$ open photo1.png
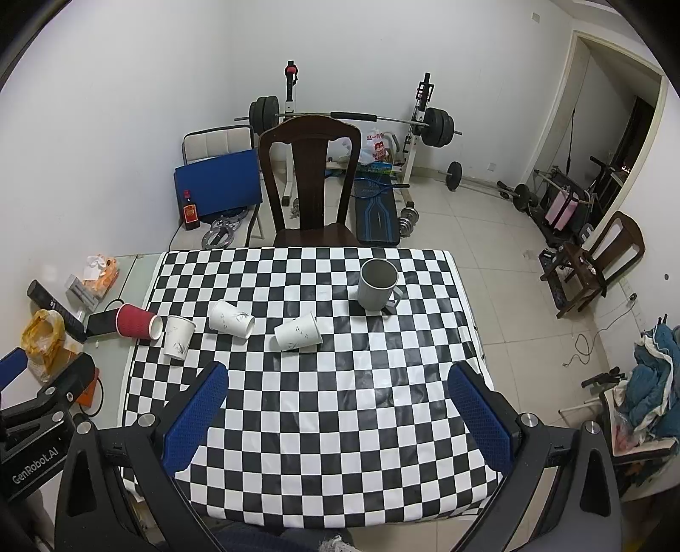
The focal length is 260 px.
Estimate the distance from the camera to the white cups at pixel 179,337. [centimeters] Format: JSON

{"value_cm": 50.0}

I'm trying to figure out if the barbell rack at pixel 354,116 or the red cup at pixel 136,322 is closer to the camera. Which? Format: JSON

{"value": "red cup"}

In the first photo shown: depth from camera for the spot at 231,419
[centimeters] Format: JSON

{"value_cm": 46.2}

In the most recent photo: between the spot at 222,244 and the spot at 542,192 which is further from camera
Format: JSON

{"value": "spot at 542,192"}

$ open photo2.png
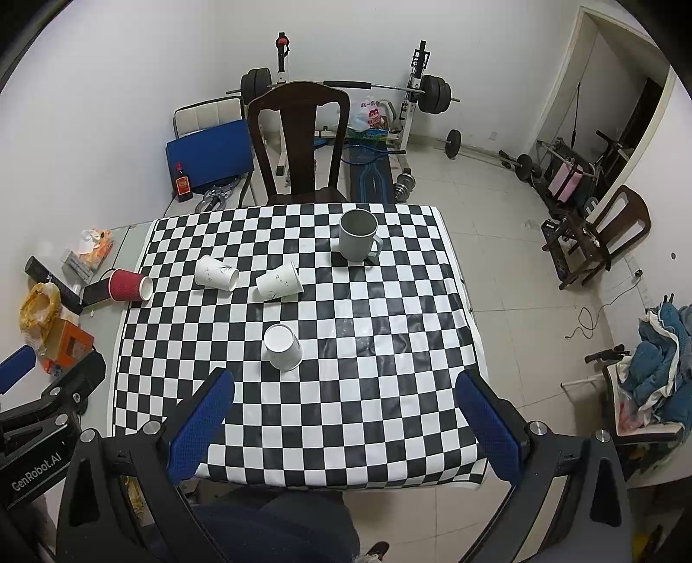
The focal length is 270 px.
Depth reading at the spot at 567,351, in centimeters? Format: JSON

{"value_cm": 132.3}

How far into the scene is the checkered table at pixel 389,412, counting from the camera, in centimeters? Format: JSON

{"value_cm": 48.4}

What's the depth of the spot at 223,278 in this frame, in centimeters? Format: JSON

{"value_cm": 54.8}

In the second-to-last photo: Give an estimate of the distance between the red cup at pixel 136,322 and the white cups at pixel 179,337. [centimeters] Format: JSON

{"value_cm": 13.6}

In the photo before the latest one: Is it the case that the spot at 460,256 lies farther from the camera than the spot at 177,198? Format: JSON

{"value": true}

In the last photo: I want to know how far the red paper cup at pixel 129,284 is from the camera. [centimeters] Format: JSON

{"value_cm": 50.7}

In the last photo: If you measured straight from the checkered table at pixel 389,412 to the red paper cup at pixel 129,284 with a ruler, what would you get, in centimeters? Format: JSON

{"value_cm": 67.7}

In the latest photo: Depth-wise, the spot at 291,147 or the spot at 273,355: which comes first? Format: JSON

{"value": "spot at 273,355"}

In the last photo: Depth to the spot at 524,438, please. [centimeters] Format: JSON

{"value_cm": 6.4}

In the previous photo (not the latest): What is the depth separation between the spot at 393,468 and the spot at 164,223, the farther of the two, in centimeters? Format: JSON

{"value_cm": 64.4}

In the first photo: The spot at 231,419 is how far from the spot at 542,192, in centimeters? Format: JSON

{"value_cm": 364.7}

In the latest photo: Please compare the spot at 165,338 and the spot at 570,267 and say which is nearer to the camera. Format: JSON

{"value": "spot at 165,338"}

